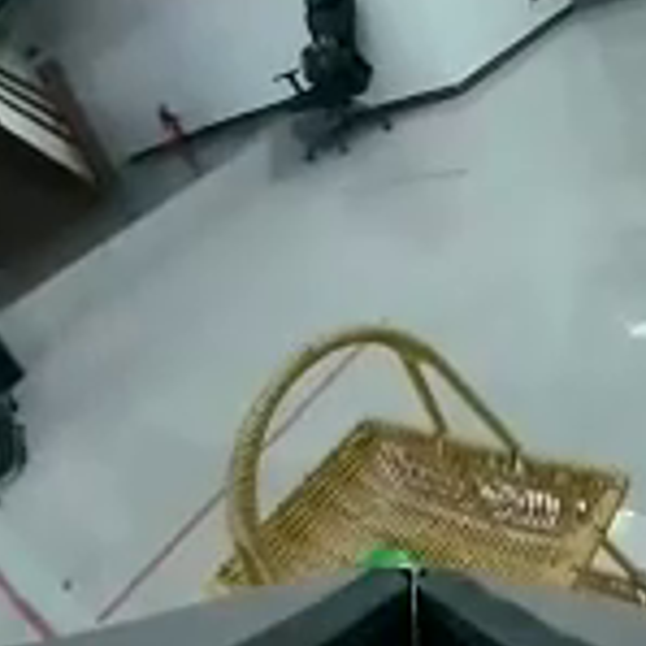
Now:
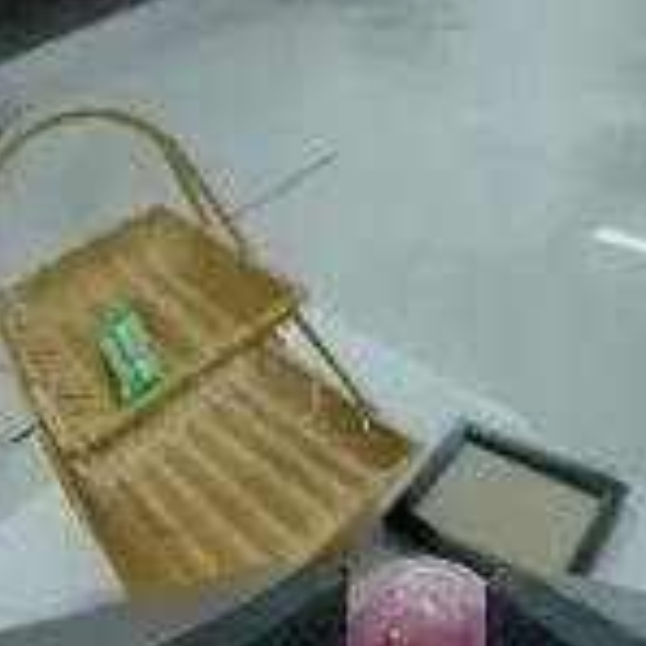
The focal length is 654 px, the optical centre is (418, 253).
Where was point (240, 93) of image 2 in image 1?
[264, 282]
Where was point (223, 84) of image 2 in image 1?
[241, 278]
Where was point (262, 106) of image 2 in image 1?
[291, 290]
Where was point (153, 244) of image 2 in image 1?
[370, 462]
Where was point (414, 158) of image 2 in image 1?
[465, 305]
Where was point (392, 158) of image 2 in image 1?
[443, 311]
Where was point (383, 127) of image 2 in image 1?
[423, 283]
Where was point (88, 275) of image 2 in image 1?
[310, 514]
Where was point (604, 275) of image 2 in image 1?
out of view
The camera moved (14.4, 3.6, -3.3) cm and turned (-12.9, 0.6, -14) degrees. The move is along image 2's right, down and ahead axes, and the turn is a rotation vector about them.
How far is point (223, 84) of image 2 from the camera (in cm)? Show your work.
In image 1: (241, 278)
Lens distortion: too large to triangulate
Depth by eye: about 287.5 cm
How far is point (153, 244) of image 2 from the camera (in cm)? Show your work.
In image 1: (370, 462)
Lens distortion: too large to triangulate
Depth by eye: about 47.9 cm
